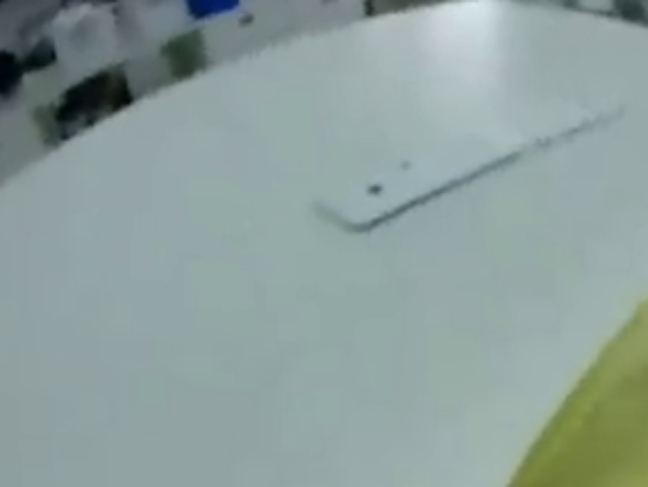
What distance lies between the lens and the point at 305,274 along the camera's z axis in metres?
0.241

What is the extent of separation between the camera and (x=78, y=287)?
0.981 ft

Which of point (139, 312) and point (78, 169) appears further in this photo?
point (78, 169)

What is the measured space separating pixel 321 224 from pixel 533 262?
120mm

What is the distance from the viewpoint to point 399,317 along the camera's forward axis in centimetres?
20.1

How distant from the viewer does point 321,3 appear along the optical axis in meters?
2.079

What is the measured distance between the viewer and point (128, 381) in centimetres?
21.3

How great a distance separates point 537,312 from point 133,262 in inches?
9.63

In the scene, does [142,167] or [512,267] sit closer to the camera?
[512,267]

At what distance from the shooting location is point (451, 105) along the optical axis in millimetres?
393

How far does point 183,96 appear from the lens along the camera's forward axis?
0.649m

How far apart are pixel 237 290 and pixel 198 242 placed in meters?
0.066

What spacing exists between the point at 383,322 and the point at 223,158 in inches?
9.95

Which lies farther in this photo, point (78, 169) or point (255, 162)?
point (78, 169)

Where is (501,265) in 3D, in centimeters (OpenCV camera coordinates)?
(8.2, 0.9, 21.3)

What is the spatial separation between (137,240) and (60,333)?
0.086 meters

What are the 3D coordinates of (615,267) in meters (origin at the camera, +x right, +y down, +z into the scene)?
(0.133, 0.007, 0.195)

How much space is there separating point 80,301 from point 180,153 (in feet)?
0.649

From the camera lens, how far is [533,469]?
126mm

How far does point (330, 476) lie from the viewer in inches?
5.83

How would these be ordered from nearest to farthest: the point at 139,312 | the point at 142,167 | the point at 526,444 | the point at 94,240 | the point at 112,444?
the point at 526,444 < the point at 112,444 < the point at 139,312 < the point at 94,240 < the point at 142,167

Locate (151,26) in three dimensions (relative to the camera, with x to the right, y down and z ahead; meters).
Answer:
(-0.812, -0.955, 1.874)

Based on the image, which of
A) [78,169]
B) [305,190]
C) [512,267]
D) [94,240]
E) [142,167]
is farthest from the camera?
[78,169]
